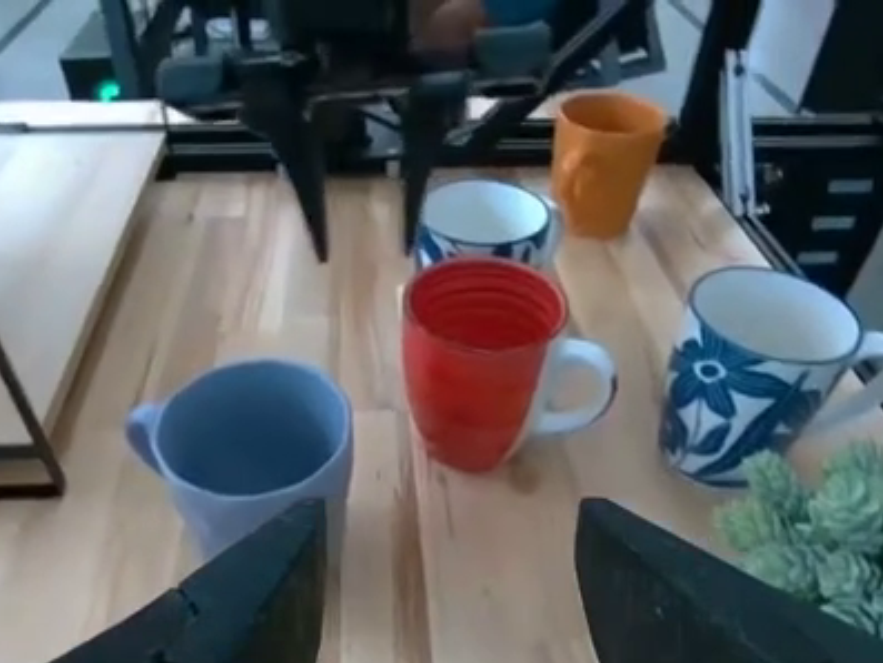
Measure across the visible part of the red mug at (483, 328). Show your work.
Actual size ~ 10.8 cm
Edge pixels: (453, 260), (532, 434)
Size in pixels = sqrt((532 - 453)**2 + (434 - 260)**2) = 191 px
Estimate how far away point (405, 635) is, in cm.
35.5
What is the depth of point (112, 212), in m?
0.568
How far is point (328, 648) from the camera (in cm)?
35.0
